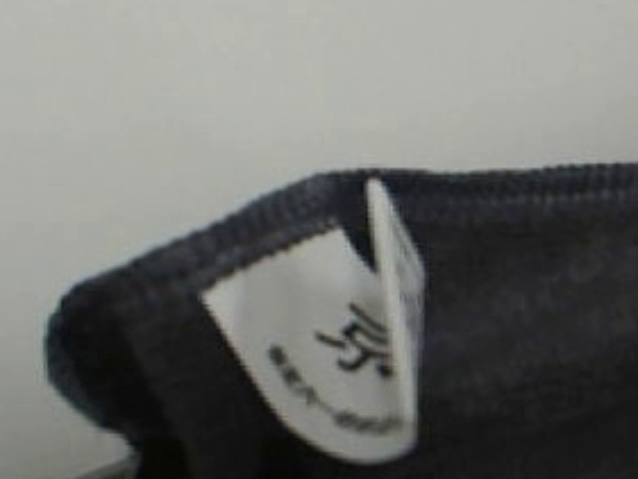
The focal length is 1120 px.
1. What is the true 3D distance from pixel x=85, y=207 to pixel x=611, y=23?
Best guess: 13.5 cm.
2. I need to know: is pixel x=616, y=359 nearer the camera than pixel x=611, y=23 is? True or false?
true
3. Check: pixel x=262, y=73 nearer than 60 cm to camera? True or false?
true
